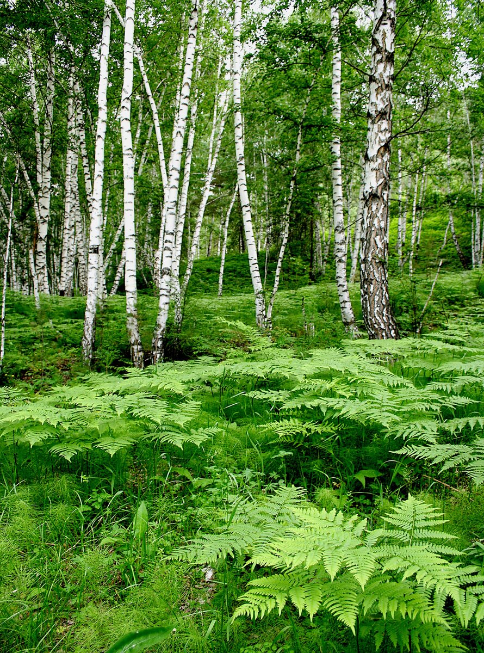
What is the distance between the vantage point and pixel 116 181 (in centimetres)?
1653

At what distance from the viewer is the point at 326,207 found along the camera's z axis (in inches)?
815

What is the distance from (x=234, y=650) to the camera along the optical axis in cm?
162

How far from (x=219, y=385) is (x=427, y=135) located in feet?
37.9

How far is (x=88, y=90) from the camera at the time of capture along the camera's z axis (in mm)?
11180

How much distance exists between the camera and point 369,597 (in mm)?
1341

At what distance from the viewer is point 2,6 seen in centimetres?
977

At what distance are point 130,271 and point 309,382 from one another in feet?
16.8

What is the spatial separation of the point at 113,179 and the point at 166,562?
1728 centimetres

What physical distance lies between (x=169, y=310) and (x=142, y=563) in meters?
6.22

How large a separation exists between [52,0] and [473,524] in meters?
14.2

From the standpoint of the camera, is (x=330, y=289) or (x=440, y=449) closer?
(x=440, y=449)

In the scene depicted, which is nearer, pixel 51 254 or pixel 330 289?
pixel 330 289

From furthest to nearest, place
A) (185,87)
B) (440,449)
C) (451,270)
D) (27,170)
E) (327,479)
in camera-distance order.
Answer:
(451,270) → (27,170) → (185,87) → (327,479) → (440,449)

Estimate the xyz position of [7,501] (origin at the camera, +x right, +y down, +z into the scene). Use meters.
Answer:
(-1.68, 1.25, 2.49)

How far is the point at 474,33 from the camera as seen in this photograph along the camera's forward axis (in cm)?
858

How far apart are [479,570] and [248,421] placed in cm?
245

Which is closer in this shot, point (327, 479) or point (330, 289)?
point (327, 479)

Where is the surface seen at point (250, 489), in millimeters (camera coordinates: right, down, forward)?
(64, 1243, 2658)

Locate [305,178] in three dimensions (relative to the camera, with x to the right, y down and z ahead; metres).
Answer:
(1.99, -4.61, 10.84)

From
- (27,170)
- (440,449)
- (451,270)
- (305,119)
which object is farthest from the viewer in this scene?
(451,270)

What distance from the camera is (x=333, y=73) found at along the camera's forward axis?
8.01 metres

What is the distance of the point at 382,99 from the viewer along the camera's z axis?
498 centimetres
